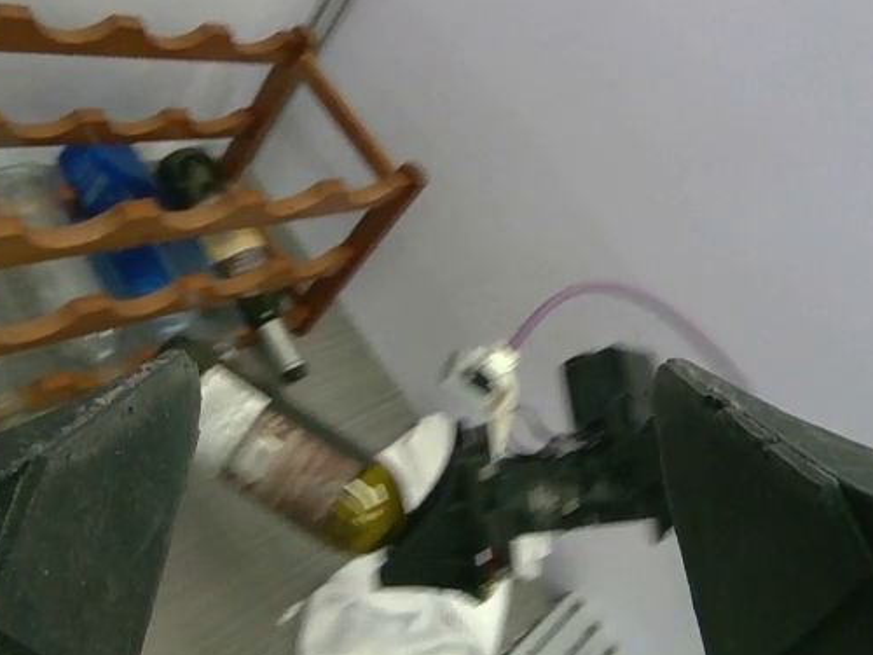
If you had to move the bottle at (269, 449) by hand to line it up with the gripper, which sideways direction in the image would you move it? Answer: right
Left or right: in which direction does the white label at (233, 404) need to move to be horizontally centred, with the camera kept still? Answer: right
